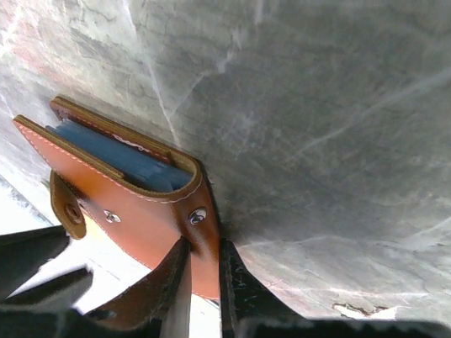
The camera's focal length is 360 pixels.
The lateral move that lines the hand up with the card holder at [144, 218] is 2.3 cm left.
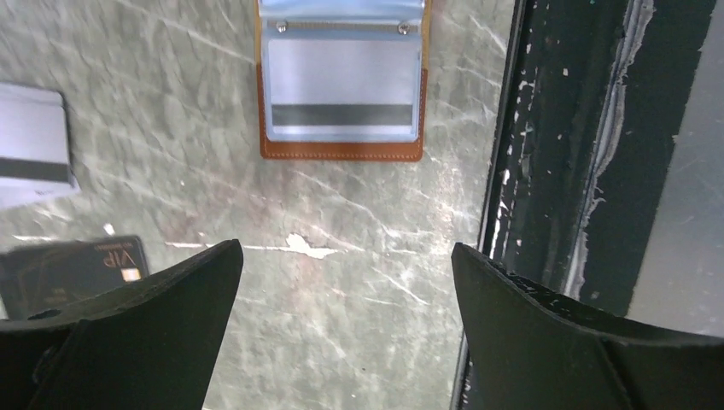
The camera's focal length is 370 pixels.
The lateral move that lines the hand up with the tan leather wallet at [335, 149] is 1.1 cm left.
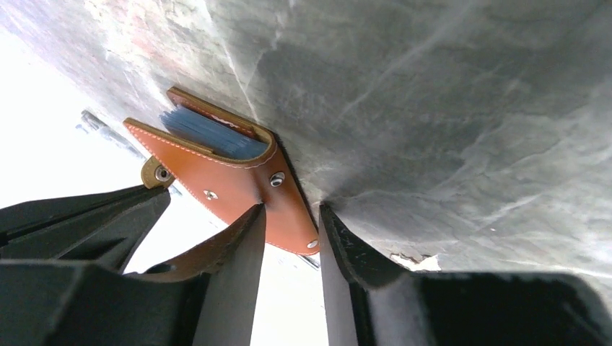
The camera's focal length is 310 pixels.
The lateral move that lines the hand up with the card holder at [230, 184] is 2.7 cm left.
